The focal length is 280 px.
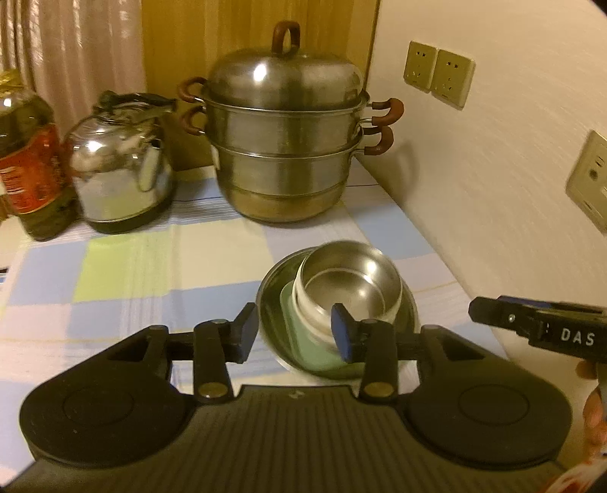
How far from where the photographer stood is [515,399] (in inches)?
1.75

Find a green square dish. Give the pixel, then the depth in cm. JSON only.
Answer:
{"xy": [318, 353], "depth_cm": 33.5}

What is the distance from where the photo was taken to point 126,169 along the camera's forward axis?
16.03 inches

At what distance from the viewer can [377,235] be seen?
508 millimetres

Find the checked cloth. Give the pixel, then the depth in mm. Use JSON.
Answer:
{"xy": [125, 272], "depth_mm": 405}

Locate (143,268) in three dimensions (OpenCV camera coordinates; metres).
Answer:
(-0.252, 0.046, 0.416)

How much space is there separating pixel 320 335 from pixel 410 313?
0.138m

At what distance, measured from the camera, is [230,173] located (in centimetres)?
45.0

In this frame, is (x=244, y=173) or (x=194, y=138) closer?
(x=244, y=173)

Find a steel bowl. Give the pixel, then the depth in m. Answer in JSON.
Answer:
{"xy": [348, 284], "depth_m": 0.334}

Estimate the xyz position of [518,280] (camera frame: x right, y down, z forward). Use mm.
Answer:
(325, 60, 320)

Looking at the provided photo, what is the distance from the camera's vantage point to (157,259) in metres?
0.432

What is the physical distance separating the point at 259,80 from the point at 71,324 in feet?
1.505

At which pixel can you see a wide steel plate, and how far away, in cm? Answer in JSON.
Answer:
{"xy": [273, 326], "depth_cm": 34.4}

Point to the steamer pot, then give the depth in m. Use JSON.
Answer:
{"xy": [288, 148], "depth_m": 0.400}

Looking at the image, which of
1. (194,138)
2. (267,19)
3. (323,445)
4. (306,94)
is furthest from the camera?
(194,138)

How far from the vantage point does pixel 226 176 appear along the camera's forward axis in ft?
1.516

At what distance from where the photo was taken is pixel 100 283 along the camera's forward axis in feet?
1.251

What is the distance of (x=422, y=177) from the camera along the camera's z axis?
0.507 m

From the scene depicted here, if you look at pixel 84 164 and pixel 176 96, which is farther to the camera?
pixel 176 96

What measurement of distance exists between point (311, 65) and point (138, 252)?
16.30 inches

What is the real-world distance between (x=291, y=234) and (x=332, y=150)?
6.41 inches
